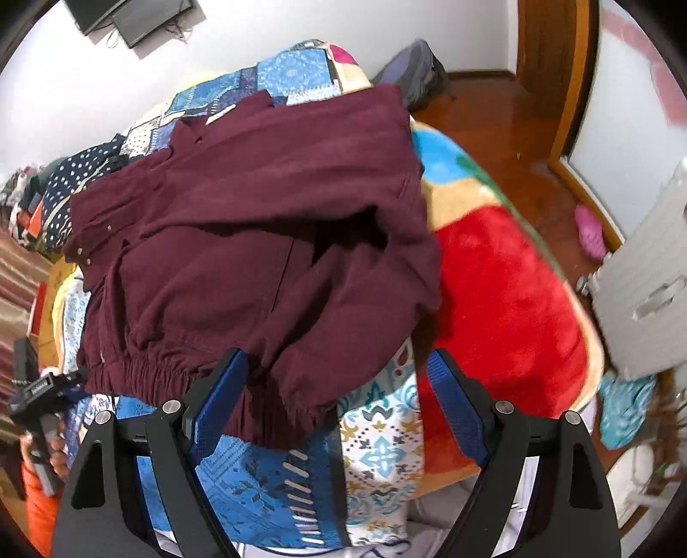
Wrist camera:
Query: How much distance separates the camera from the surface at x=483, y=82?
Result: Maybe 1.154 m.
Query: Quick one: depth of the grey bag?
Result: It's roughly 0.968 m from the lens.
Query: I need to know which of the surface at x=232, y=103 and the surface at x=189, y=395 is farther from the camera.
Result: The surface at x=232, y=103 is the farther one.
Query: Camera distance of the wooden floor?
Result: Depth: 0.952 m.
